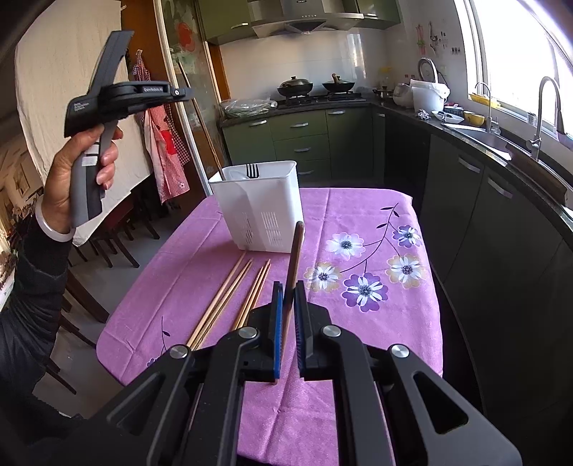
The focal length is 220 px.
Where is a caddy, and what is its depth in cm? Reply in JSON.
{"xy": [261, 208], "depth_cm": 35.2}
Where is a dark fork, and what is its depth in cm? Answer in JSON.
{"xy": [251, 170], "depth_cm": 37.7}
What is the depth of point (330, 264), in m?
0.37
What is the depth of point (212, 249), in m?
0.46
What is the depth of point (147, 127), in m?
1.04
